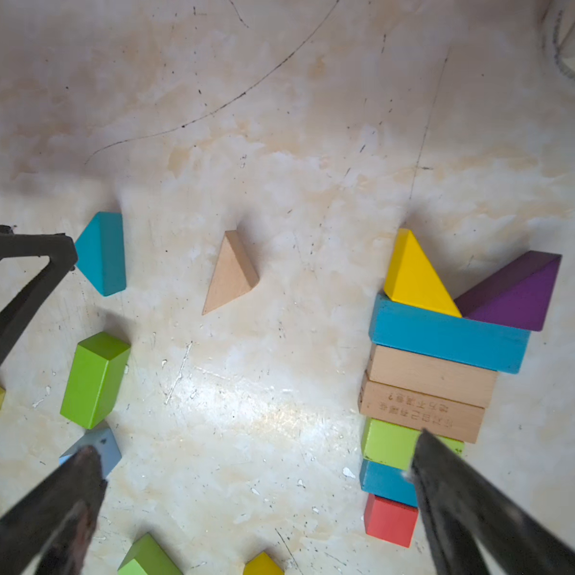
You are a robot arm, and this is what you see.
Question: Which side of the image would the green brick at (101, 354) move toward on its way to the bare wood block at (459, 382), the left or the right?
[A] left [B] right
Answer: [B] right

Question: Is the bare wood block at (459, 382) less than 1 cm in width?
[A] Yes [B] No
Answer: [B] No

